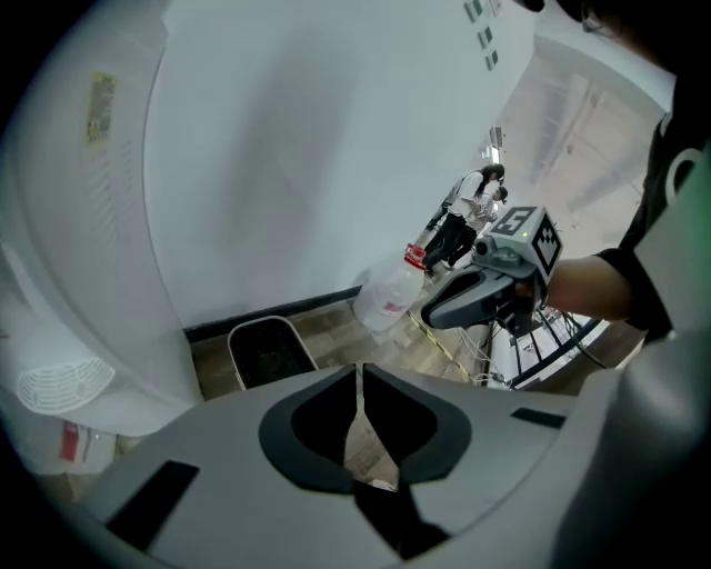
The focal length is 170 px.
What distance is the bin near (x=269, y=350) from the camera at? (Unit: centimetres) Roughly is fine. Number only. 49
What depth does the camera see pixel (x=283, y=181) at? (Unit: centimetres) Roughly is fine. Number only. 35
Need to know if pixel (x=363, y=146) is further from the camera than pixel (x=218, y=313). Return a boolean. false
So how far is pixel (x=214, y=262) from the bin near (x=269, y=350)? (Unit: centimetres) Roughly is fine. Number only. 31
